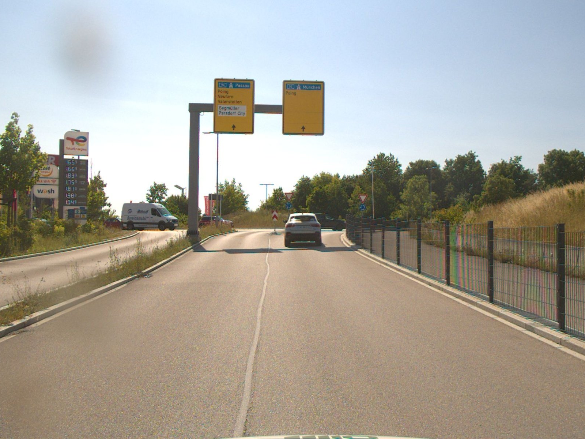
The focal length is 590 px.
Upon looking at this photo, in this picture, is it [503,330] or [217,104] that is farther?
[217,104]

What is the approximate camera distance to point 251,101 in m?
33.7

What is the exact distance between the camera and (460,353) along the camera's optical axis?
6.79 metres

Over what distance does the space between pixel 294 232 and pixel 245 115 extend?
8730 millimetres

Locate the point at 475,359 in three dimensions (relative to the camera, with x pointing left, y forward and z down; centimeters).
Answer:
(-198, 636, 144)

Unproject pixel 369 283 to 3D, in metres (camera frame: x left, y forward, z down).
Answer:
(-1.77, 13.50, 1.39)

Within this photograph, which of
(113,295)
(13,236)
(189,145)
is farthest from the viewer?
(189,145)

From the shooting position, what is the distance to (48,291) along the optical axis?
41.1 feet

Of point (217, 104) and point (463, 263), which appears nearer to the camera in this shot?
point (463, 263)

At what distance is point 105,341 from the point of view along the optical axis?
7442mm

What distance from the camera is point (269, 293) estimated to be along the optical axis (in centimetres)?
1193

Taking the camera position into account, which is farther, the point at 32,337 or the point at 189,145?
the point at 189,145

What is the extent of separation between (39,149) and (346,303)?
2136cm

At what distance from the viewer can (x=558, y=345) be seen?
703 centimetres

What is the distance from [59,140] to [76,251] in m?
12.6

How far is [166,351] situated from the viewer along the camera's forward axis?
6.90 m

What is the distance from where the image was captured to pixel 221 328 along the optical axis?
822 centimetres

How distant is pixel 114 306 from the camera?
1054 centimetres

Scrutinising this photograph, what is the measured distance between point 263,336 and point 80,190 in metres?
30.4

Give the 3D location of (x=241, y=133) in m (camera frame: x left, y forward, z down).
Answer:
(2.89, 33.64, -4.65)

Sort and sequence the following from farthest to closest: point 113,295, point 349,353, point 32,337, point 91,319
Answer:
point 113,295 > point 91,319 > point 32,337 > point 349,353

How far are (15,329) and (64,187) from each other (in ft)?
94.2

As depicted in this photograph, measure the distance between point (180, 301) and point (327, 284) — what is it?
3731 millimetres
